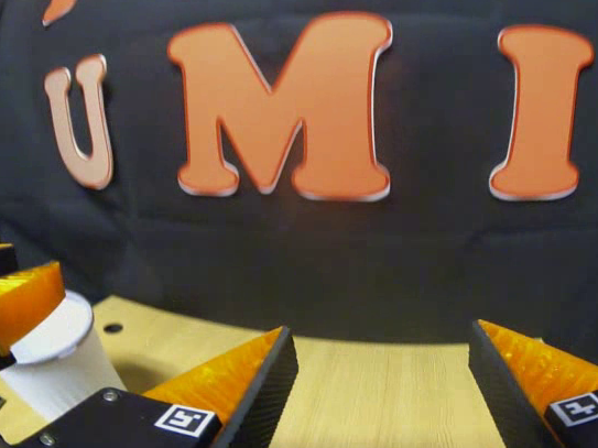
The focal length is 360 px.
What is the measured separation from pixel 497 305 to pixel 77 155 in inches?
25.15

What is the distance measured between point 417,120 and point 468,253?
0.185 metres

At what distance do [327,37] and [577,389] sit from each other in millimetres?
351

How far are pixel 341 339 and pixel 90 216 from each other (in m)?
0.440

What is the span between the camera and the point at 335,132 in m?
0.342

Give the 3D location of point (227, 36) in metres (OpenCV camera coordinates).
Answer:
(-0.087, -0.219, 0.322)

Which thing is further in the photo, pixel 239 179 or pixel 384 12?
pixel 239 179

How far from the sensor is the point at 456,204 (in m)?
0.347

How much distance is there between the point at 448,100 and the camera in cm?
29.7

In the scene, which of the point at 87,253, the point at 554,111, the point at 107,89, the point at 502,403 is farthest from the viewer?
the point at 87,253

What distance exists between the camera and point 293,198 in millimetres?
393

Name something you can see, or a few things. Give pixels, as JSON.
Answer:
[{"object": "garbage bin", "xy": [61, 368]}]

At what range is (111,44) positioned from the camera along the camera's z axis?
355 mm

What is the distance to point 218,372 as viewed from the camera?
0.113m

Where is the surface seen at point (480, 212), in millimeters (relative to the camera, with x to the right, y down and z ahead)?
(195, -9, 345)

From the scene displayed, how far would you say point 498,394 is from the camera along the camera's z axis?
0.095 meters

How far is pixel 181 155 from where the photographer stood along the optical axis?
410 mm

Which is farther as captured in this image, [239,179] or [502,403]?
[239,179]
